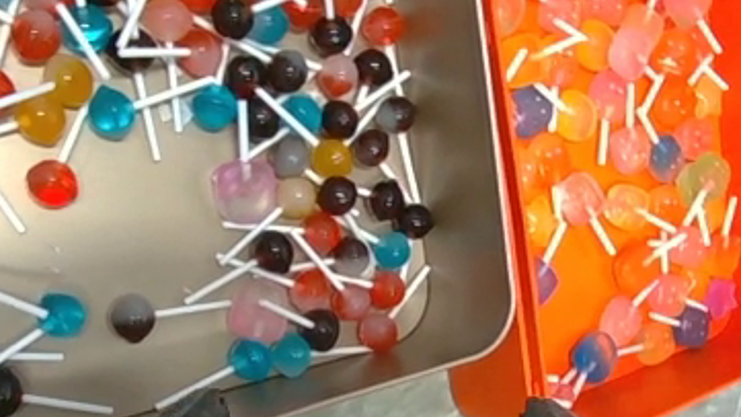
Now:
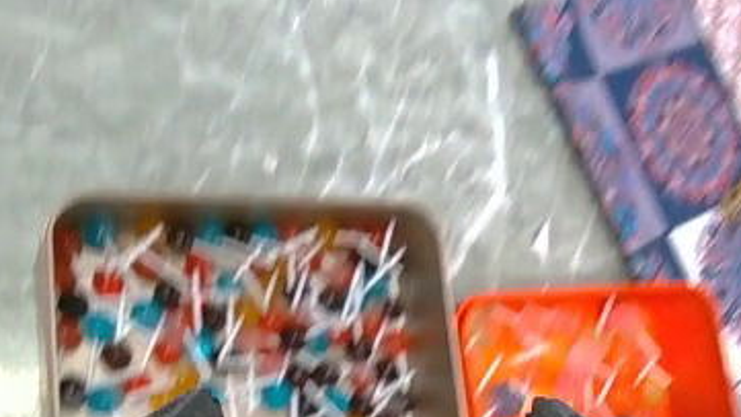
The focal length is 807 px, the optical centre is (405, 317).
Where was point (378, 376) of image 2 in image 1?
[360, 78]
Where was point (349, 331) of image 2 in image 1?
[317, 6]
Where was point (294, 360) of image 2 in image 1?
[236, 53]
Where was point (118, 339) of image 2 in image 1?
out of view
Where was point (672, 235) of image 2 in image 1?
out of view
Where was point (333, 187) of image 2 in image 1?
out of view
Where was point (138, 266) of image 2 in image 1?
out of view
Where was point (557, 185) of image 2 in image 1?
out of view
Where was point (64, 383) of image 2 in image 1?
out of view
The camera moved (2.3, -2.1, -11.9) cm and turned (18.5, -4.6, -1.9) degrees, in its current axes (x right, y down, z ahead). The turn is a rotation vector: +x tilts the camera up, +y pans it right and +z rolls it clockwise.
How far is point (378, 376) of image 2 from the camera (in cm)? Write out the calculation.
In image 1: (360, 78)
Lens distortion: small
With the camera's turn undone = (360, 78) rotated by (-18.5, 4.6, 1.9) degrees = (429, 345)
Shift in x = 429 − 378 = 51 px
Pixels from centre = 429 − 405 = 24 px
Depth = (focal length × move right − pixels from centre × move ahead) / shift = (807 × 2.3 − 24 × (-11.9)) / 51 = (1856.1 − (-285.6)) / 51 = 2141.7 / 51 = 42.0 cm
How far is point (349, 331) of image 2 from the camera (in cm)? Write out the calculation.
In image 1: (317, 6)
Lens distortion: small
With the camera's turn undone = (317, 6) rotated by (-18.5, 4.6, 1.9) degrees = (392, 280)
Shift in y = 280 − 331 = -51 px
Pixels from centre = 280 − 317 = -37 px
Depth = (focal length × move down − pixels from centre × move ahead) / shift = (807 × (-2.1) − (-37) × (-11.9)) / (-51) = (-1694.7 − 440.3) / (-51) = -2135 / (-51) = 41.9 cm
